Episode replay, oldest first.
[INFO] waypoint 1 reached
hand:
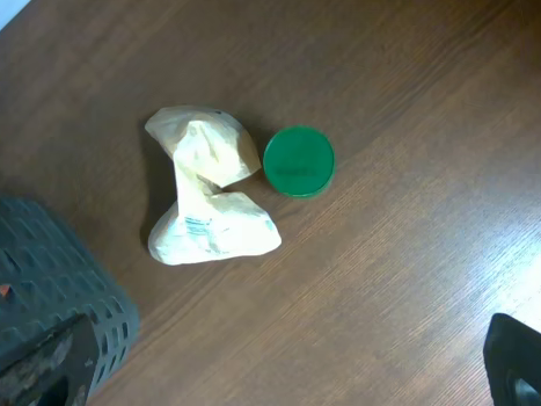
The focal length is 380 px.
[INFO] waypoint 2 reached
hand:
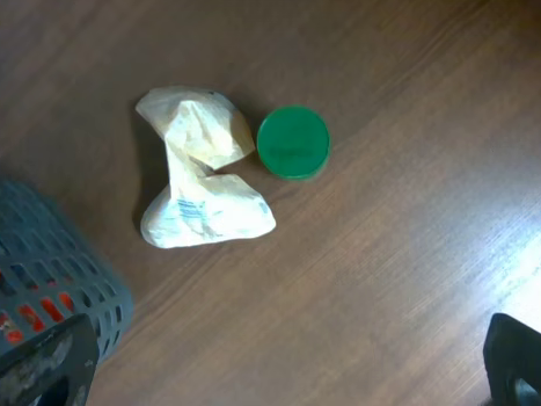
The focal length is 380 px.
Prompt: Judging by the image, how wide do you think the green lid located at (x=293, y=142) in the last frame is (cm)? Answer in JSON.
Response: {"value_cm": 6.6}

